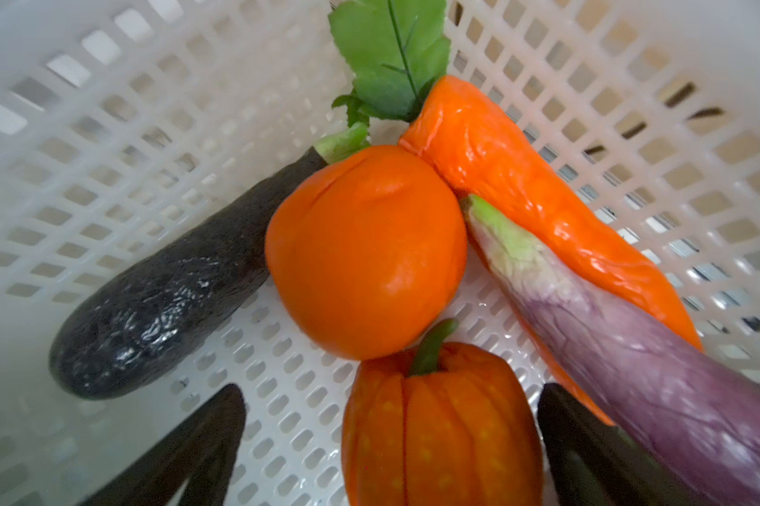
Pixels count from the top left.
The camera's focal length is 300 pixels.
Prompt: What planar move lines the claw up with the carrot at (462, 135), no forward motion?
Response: 2.6 cm to the right and 6.6 cm up, then it's aligned.

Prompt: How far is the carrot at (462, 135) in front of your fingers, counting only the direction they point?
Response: Something like 4.9 cm.

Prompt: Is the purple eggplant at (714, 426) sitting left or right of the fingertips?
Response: Looks like right.

